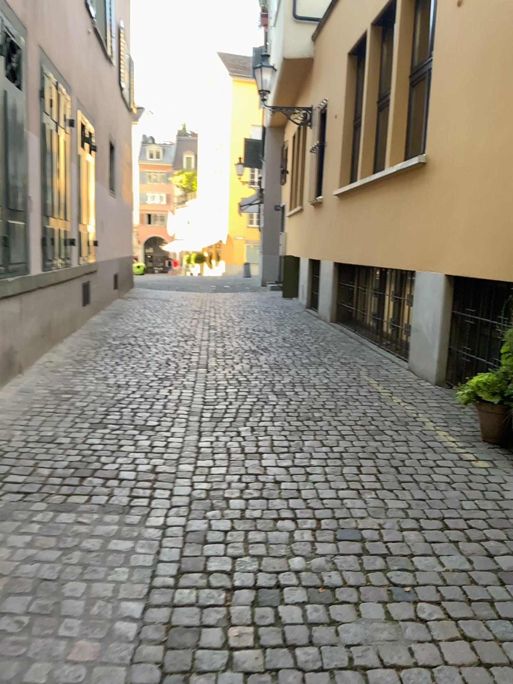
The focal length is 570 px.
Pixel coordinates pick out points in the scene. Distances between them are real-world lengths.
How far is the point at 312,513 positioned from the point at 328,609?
2.40 feet

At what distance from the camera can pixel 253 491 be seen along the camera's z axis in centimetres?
297

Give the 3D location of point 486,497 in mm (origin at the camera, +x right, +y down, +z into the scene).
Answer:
(1171, 825, 2906)

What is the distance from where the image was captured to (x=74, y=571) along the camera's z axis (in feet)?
7.18

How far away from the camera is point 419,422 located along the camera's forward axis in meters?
4.11

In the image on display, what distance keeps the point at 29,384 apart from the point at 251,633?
343cm

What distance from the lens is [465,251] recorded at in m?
4.74

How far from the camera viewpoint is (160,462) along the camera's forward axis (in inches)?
131

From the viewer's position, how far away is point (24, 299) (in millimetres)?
4996

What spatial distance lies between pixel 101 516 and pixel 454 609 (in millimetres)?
1550

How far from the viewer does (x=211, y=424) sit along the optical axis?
13.2 ft

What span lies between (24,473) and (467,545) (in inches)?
88.2

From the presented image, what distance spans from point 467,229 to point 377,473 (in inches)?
97.2

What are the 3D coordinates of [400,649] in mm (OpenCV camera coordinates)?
(461, 998, 1816)

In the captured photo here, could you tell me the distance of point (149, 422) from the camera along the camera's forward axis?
404cm

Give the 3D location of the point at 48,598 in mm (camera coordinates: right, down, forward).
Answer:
(-733, 934, 2025)

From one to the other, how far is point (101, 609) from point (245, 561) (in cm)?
59

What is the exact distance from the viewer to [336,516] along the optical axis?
2.70m
